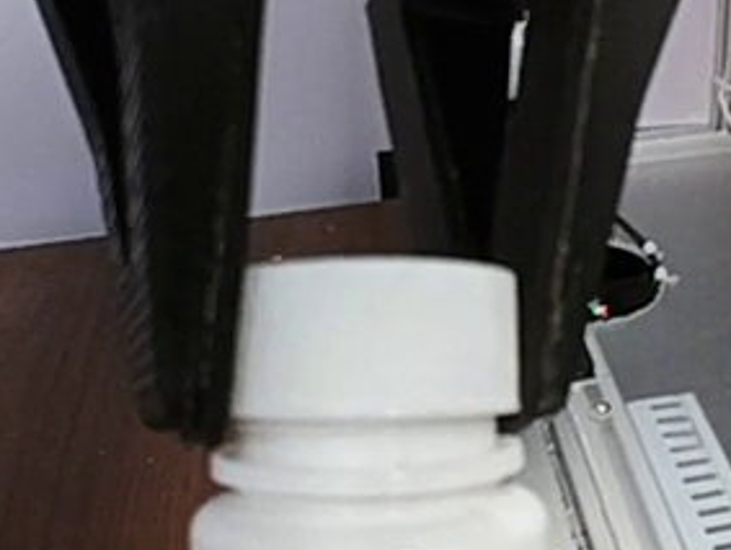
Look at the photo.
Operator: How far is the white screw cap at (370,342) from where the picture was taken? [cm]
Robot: ~6.9 centimeters.
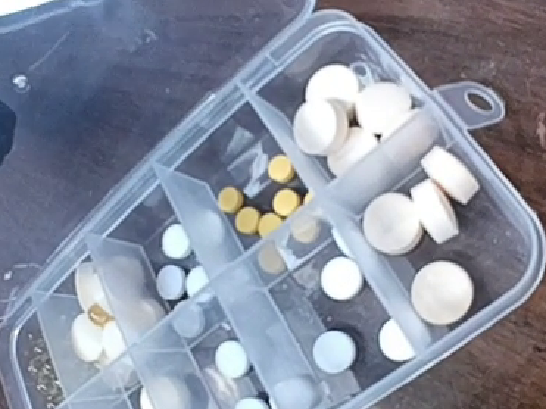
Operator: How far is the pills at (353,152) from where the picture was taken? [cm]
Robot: ~9.3 centimeters.
